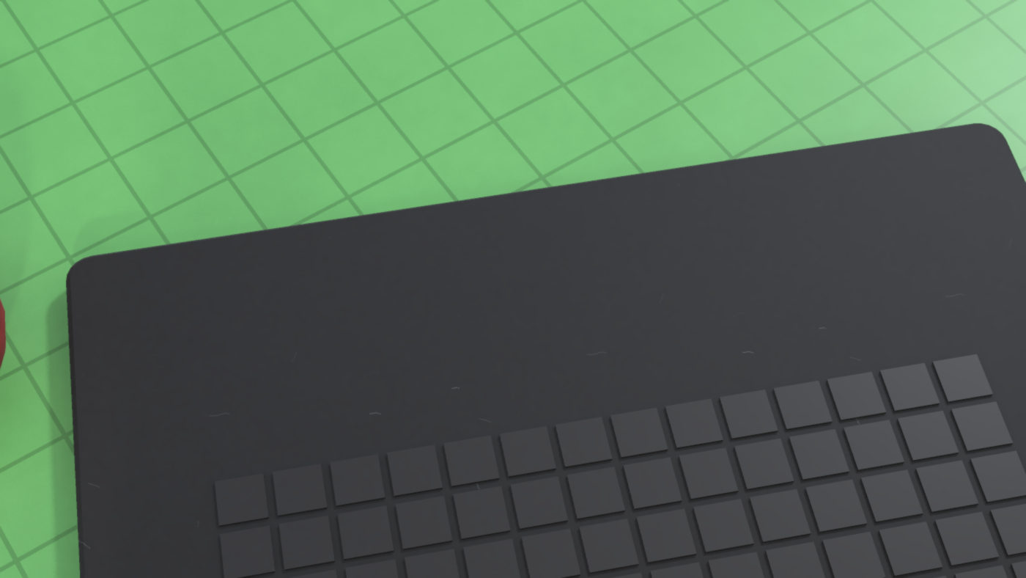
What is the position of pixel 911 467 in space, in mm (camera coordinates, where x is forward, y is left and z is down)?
(527, -132, 59)

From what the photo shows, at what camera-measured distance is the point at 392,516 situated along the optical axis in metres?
0.516

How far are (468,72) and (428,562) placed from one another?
21.6 cm

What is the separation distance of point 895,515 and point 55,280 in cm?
30.7

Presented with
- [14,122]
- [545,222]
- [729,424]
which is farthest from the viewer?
[14,122]

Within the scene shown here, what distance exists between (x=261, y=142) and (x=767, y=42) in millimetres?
207

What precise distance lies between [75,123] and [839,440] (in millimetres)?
314

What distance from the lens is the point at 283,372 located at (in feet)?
1.788

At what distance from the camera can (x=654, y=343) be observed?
553 mm

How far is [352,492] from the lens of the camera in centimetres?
52.0

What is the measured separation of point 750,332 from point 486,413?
0.319 feet

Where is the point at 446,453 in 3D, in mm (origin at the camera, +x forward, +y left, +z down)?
(528, 22, 55)

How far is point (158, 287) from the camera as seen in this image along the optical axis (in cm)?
56.4

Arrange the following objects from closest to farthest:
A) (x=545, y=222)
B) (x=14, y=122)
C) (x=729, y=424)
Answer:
(x=729, y=424)
(x=545, y=222)
(x=14, y=122)

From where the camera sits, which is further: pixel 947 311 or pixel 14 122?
pixel 14 122

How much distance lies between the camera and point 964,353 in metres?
0.552

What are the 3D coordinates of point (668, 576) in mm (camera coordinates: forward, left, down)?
(505, -49, 91)

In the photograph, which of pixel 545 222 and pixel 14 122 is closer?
pixel 545 222

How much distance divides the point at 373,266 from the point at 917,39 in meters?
0.246

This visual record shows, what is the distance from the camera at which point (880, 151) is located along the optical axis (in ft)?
1.968

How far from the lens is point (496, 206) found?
0.584 m

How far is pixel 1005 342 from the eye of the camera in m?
0.554

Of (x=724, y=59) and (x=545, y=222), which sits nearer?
(x=545, y=222)
